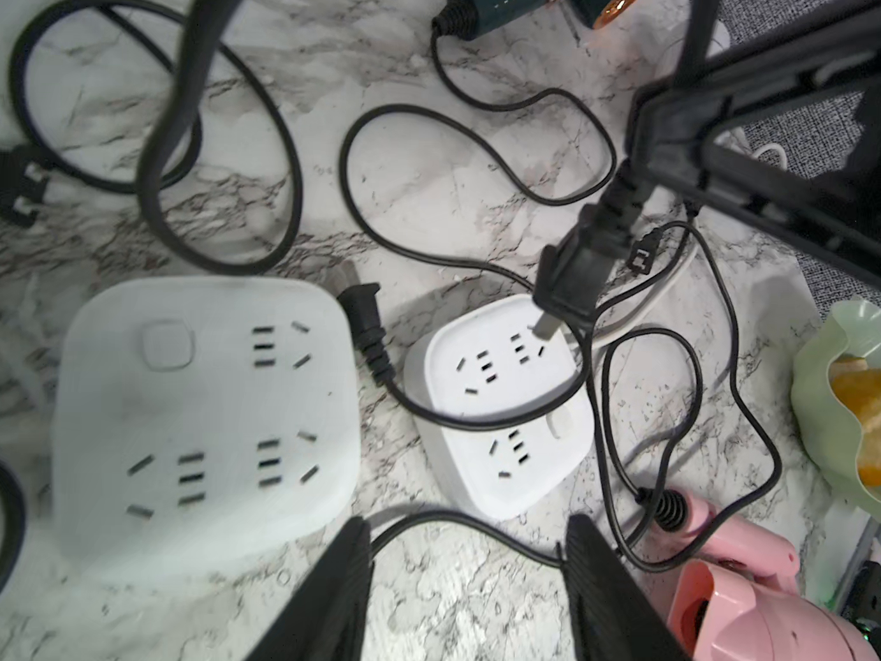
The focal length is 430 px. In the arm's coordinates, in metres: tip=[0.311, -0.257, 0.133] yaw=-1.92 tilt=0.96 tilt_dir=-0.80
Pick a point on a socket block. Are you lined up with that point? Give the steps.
Socket block: at (512, 484)
Going straight down, the gripper lands at: (339, 504)
Gap right in the picture ≈ 0.085 m
Gap up in the picture ≈ 0.004 m
Picture right, in the arm's axes = (cos(yaw), sin(yaw)) = (cos(-1.92), sin(-1.92)) = (-0.342, -0.940)
Picture up, in the arm's axes = (-sin(yaw), cos(yaw)) = (0.940, -0.342)
Move = gap right × picture right + gap up × picture up = 0.085 × (-0.342, -0.940) + 0.004 × (0.940, -0.342) = (-0.025, -0.081) m
Goal = tip + move = (0.311, -0.257) + (-0.025, -0.081) = (0.286, -0.338) m
Distance to move = √((-0.025)² + (-0.081)²) = 0.085 m
Lined up (within 0.02 m)? 0.085 ≥ 0.02, so no
